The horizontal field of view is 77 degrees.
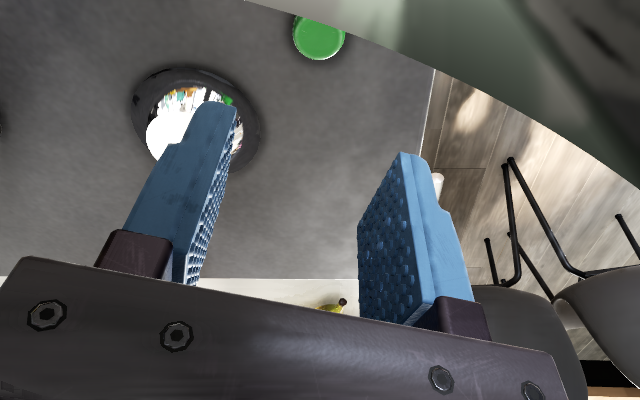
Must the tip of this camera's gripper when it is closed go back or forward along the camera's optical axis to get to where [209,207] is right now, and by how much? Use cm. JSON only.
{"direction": "back", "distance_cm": 3.6}

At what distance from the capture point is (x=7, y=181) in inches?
11.70

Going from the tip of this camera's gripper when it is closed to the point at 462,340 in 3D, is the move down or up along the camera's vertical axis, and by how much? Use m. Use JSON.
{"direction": "down", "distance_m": 0.034}

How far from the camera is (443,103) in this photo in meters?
1.278

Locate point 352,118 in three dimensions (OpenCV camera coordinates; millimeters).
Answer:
(20, -50, 246)

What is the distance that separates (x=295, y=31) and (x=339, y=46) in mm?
23

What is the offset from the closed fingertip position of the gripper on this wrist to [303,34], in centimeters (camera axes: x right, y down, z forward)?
(-0.3, -7.4, 6.8)

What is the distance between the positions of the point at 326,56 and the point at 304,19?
0.022 m

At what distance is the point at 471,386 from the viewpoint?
2.65 inches

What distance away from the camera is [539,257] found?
183.1 centimetres

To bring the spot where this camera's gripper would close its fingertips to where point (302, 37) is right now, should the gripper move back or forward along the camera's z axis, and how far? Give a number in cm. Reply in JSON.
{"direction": "forward", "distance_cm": 6.9}

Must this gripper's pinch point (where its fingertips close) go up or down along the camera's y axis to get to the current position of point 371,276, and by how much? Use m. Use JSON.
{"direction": "down", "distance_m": 0.032}

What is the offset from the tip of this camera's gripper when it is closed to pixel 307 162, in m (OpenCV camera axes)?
(-0.004, -0.017, 0.142)

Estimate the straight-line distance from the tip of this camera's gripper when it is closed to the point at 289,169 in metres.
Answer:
0.149

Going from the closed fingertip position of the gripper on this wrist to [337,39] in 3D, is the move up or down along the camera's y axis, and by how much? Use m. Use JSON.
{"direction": "up", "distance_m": 0.072}

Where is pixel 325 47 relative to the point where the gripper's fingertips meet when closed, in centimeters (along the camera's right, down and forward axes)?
(0.8, -6.9, 7.3)

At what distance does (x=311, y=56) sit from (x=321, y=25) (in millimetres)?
17

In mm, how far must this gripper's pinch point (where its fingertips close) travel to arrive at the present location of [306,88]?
116

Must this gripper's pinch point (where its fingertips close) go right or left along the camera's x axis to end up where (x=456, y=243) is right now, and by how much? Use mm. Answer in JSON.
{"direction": "right", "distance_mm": 39}

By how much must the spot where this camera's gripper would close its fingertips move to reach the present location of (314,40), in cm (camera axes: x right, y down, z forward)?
(0.2, -7.2, 7.0)
